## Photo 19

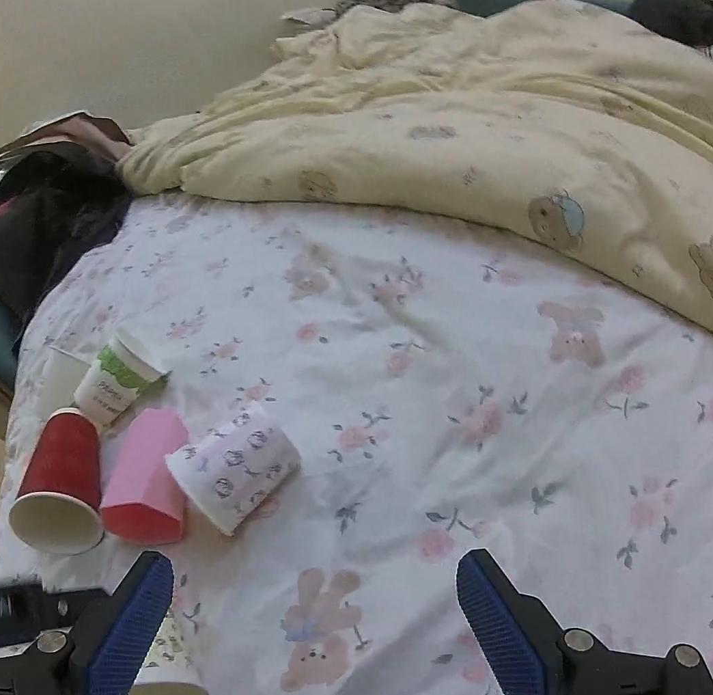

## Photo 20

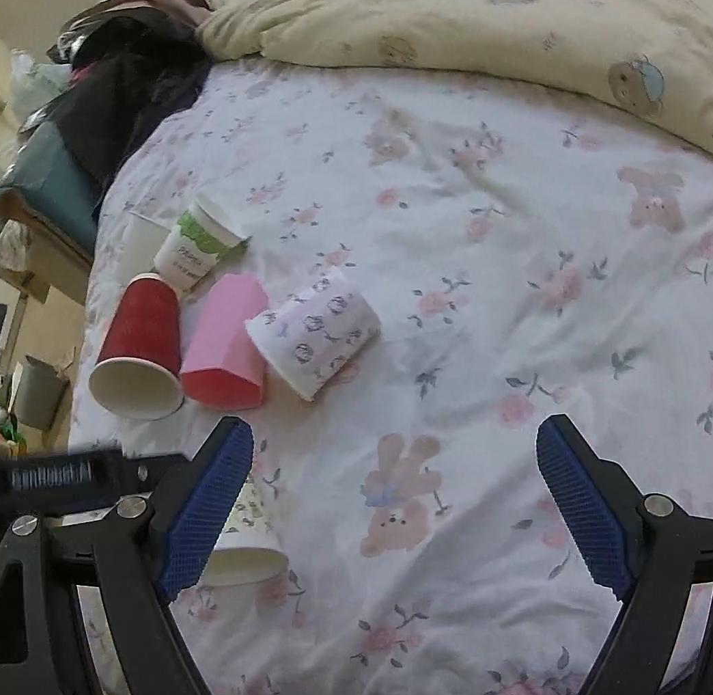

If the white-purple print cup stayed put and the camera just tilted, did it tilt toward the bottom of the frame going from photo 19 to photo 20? yes
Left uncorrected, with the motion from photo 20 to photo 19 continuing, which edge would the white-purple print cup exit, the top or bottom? bottom
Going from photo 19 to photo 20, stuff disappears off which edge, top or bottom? top
